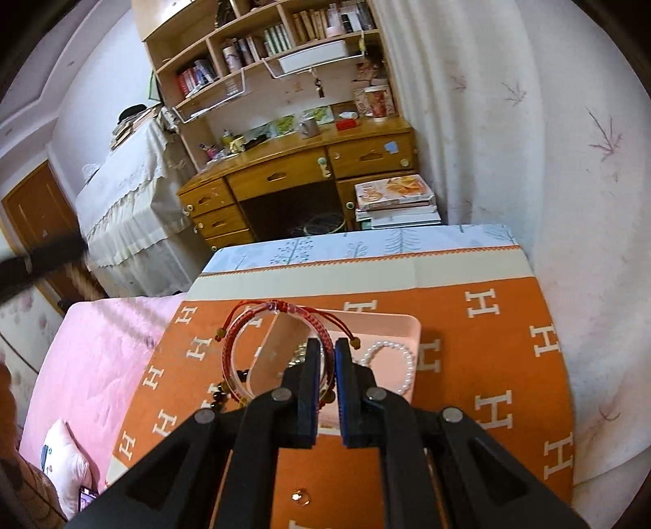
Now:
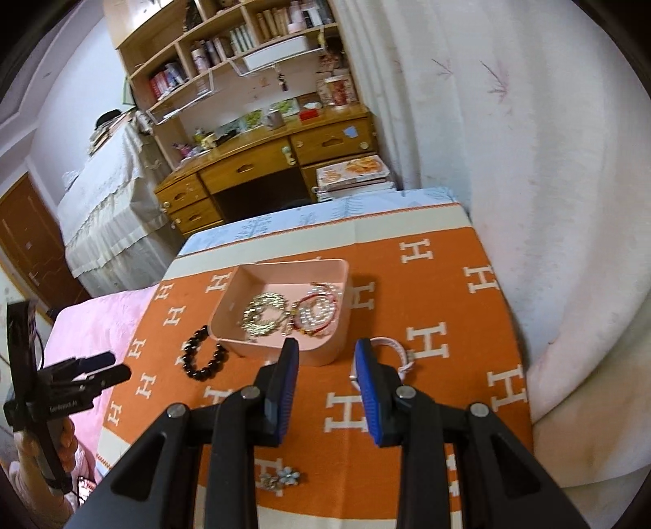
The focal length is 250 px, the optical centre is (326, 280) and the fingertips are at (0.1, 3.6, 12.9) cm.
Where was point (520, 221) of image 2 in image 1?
[600, 293]
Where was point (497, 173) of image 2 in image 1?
[582, 235]
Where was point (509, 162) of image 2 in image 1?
[600, 228]
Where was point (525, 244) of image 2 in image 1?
[600, 315]
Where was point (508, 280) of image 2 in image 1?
[572, 343]
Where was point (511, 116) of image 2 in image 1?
[614, 181]
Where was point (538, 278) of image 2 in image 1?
[602, 347]
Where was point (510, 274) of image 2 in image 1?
[577, 339]
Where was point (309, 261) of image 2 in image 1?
[368, 310]
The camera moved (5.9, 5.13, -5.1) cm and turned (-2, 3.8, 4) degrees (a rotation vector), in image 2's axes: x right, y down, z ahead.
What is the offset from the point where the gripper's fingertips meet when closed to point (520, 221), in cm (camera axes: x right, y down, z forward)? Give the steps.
Same point in image 1: (600, 293)
Lens distortion: too large to triangulate
Depth ≈ 20.5 cm
Right of the camera ≈ 21.1 cm
Down from the camera ≈ -6.4 cm
From the fingertips = (right, down, depth) - fingertips = (21.1, -6.4, 20.5) - (0.1, 3.6, 12.9) = (21.0, -10.0, 7.6) cm
Between the fingers? no
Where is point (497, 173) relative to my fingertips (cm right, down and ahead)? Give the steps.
Same point in image 1: (582, 235)
Lens distortion: too large to triangulate
Depth ≈ 21.9 cm
Right of the camera ≈ 19.8 cm
Down from the camera ≈ -12.3 cm
From the fingertips = (right, down, depth) - fingertips = (19.8, -12.3, 21.9) - (0.1, 3.6, 12.9) = (19.7, -15.9, 9.0) cm
Between the fingers? no
